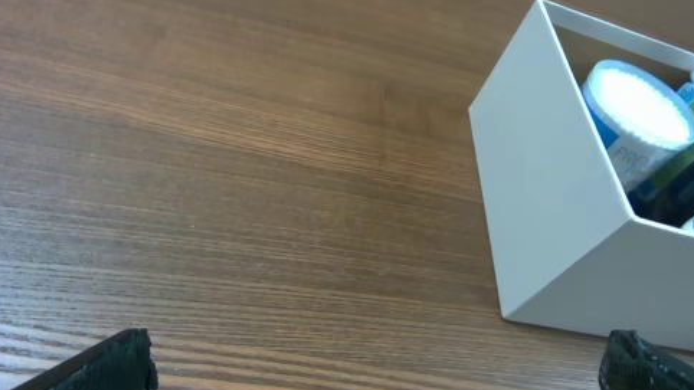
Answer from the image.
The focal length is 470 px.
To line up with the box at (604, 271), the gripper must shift right.
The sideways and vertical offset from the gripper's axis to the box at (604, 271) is 10.7 cm to the right and 6.1 cm down.
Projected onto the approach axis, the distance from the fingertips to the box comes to 11.1 cm.
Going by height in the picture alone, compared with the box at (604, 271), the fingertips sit lower.
